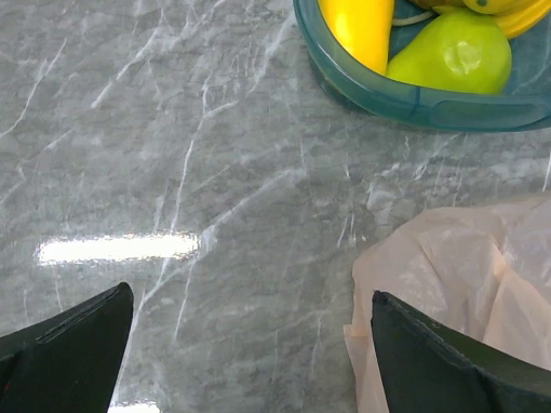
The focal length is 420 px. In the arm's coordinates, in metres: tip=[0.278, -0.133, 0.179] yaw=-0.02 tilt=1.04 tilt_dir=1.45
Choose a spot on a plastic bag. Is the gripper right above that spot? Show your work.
Plastic bag: at (522, 264)
Going straight down, the gripper lands at: (224, 305)
Gap right in the image ≈ 0.154 m
Gap up in the image ≈ 0.022 m
Image right, in the arm's axes = (cos(yaw), sin(yaw)) = (cos(-0.02), sin(-0.02)) = (1.000, -0.020)
Image up, in the arm's axes = (-sin(yaw), cos(yaw)) = (0.020, 1.000)
Move = gap right × image right + gap up × image up = 0.154 × (1.000, -0.020) + 0.022 × (0.020, 1.000) = (0.154, 0.019) m
Target = tip + move = (0.278, -0.133) + (0.154, 0.019) = (0.432, -0.114) m
Length of the move = √(0.154² + 0.019²) = 0.155 m
Lined up (within 0.02 m)? 0.155 ≥ 0.02, so no
